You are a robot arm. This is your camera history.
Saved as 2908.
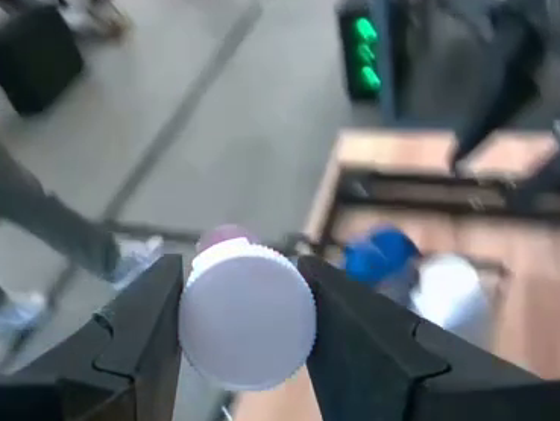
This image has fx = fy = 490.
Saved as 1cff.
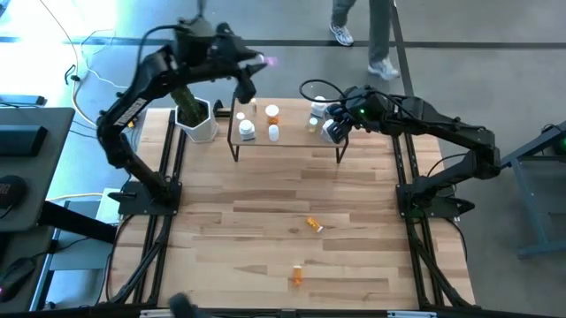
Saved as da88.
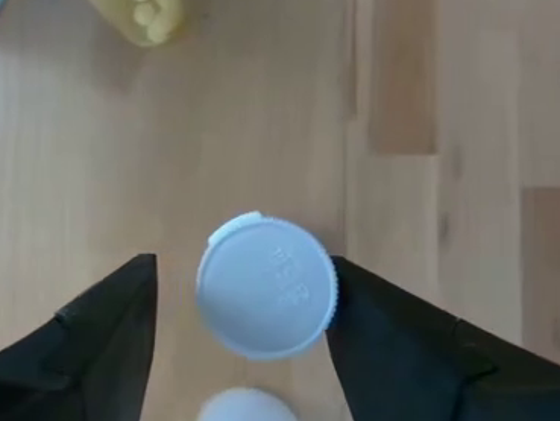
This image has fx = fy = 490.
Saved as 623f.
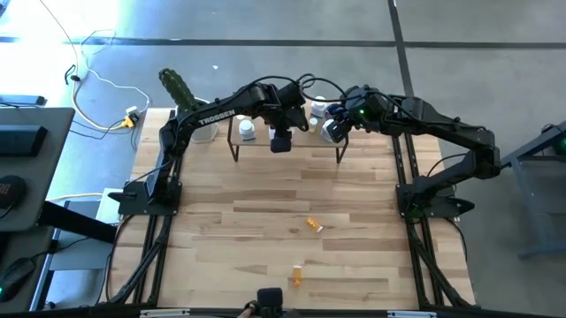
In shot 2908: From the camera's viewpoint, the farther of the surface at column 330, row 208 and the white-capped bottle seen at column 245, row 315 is the surface at column 330, row 208.
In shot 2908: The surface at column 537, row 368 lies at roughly 57.4 centimeters from the camera.
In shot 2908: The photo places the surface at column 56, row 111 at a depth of 312.9 centimeters.
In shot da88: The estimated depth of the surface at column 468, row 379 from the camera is 6.3 centimeters.
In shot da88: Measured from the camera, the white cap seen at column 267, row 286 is 8.7 centimeters away.
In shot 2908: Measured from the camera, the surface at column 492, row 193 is 74.5 centimeters away.
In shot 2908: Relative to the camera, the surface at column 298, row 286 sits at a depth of 9.1 centimeters.
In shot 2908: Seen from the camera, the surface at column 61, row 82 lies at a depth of 318.4 centimeters.
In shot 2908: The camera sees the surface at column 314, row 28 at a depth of 314.4 centimeters.
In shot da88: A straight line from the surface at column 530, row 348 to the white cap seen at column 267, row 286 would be 25.9 centimeters long.
